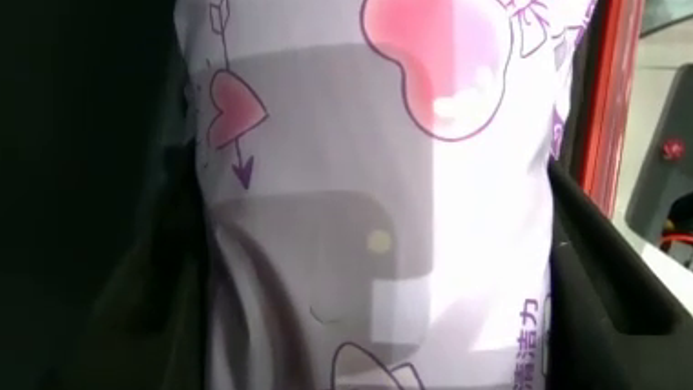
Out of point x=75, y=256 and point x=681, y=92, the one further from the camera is point x=681, y=92.
